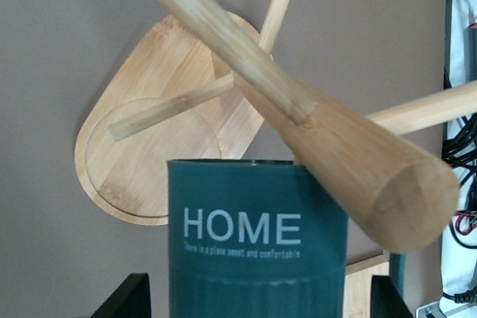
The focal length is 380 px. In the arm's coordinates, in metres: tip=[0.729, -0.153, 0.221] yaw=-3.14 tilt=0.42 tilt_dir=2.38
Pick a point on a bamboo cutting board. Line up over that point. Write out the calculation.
Bamboo cutting board: at (122, 174)
Where the gripper would land: (260, 296)
Gap right in the image ≈ -0.075 m
Gap up in the image ≈ -0.024 m (as if seen from straight overhead; perspective puts the point's pixel above the landing spot)
Image right, in the arm's axes = (cos(yaw), sin(yaw)) = (cos(-3.14), sin(-3.14)) = (-1.000, -0.002)
Image up, in the arm's axes = (-sin(yaw), cos(yaw)) = (0.002, -1.000)
Move = gap right × image right + gap up × image up = -0.075 × (-1.000, -0.002) + (-0.024) × (0.002, -1.000) = (0.075, 0.024) m
New position = tip + move = (0.729, -0.153) + (0.075, 0.024) = (0.804, -0.129) m
Length of the move = √(0.075² + 0.024²) = 0.079 m
Lined up before the move (within 0.02 m)? 0.079 ≥ 0.02, so no
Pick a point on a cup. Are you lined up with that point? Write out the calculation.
Cup: at (257, 233)
Where the gripper would land: (260, 296)
Gap right in the image ≈ -0.004 m
Gap up in the image ≈ 0.046 m
Image right, in the arm's axes = (cos(yaw), sin(yaw)) = (cos(-3.14), sin(-3.14)) = (-1.000, -0.002)
Image up, in the arm's axes = (-sin(yaw), cos(yaw)) = (0.002, -1.000)
Move = gap right × image right + gap up × image up = -0.004 × (-1.000, -0.002) + 0.046 × (0.002, -1.000) = (0.004, -0.046) m
New position = tip + move = (0.729, -0.153) + (0.004, -0.046) = (0.733, -0.199) m
Length of the move = √(0.004² + (-0.046)²) = 0.046 m
Lined up (within 0.02 m)? 0.046 ≥ 0.02, so no
